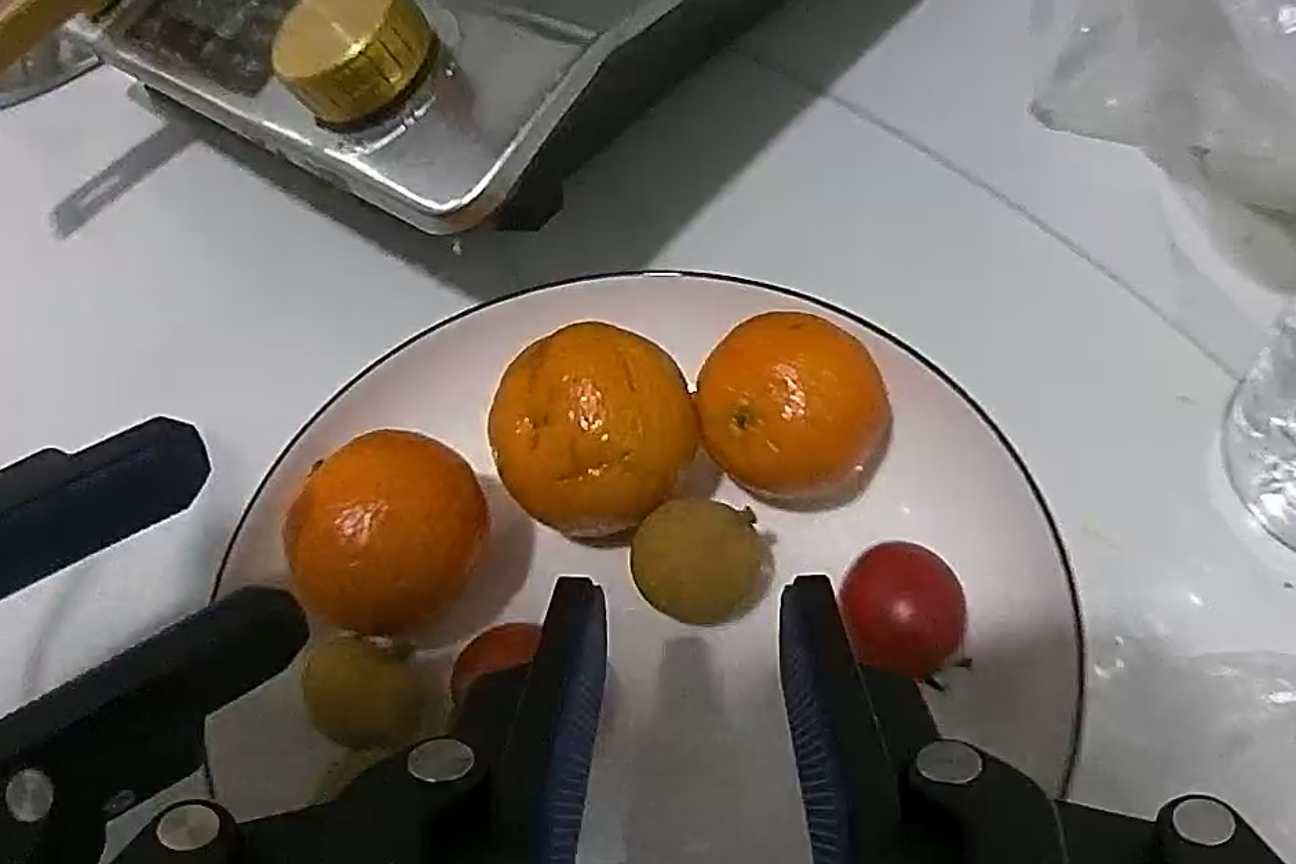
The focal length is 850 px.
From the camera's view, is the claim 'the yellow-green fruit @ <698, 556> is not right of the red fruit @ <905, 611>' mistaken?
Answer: no
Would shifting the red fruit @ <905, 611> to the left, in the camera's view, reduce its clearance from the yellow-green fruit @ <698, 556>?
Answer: yes
